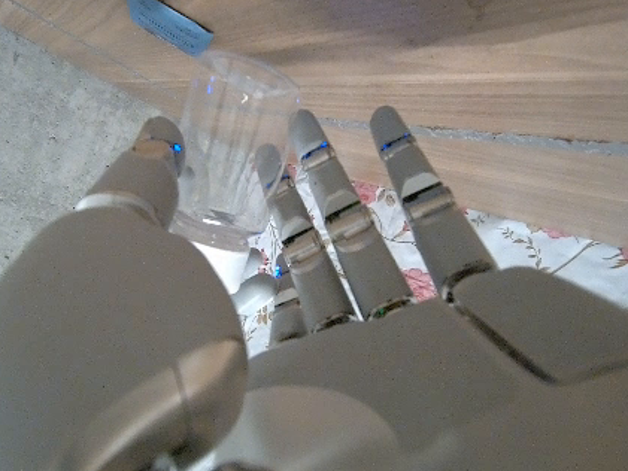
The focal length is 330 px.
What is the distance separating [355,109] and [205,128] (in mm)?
204

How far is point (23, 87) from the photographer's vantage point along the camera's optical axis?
1.762 ft

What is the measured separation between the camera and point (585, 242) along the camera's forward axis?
0.443m

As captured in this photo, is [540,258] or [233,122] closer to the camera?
[233,122]

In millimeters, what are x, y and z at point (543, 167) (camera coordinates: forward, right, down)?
(285, 173, -47)

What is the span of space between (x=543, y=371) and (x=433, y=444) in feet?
0.070

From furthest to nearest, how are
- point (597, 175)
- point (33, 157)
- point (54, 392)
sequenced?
point (33, 157), point (597, 175), point (54, 392)

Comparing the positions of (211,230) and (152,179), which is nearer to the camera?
(152,179)

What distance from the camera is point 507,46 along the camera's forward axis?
6.60 inches

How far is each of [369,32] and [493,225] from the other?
389 millimetres

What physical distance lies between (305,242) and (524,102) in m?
0.158

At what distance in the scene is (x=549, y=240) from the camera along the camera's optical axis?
46.3 cm

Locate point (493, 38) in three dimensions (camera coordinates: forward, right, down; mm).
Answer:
(165, 78, -81)

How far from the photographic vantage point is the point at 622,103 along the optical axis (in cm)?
18.1

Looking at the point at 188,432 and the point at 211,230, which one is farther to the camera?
the point at 211,230

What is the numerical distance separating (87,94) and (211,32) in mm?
531

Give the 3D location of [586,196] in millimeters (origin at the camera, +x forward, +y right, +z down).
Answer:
(308, 220, -29)

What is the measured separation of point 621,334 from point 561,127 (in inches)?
7.72

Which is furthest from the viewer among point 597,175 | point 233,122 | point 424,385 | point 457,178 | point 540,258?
point 540,258

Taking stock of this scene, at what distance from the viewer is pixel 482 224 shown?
1.669 feet

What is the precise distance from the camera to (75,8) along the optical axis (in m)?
0.306

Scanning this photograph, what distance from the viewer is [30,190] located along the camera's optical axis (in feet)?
1.903

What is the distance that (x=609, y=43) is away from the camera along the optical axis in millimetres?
149
